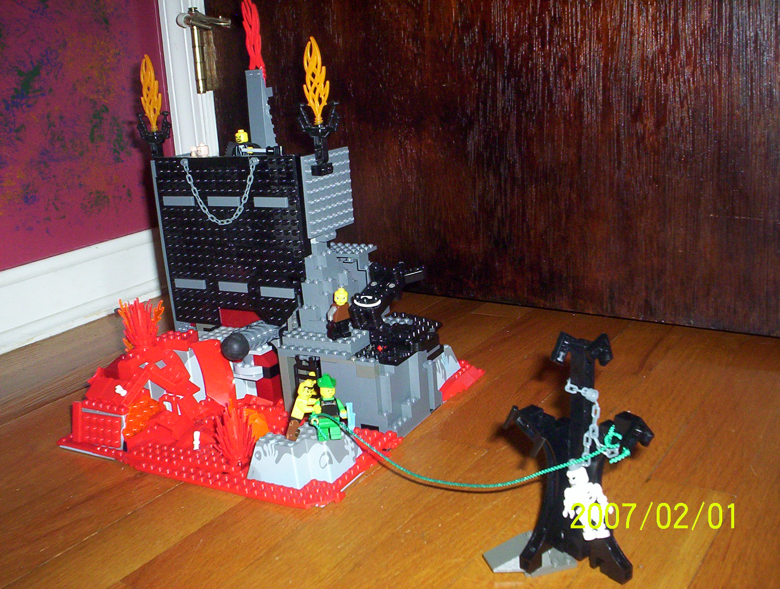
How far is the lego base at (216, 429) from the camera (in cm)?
72.4
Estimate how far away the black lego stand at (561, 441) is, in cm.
46.3
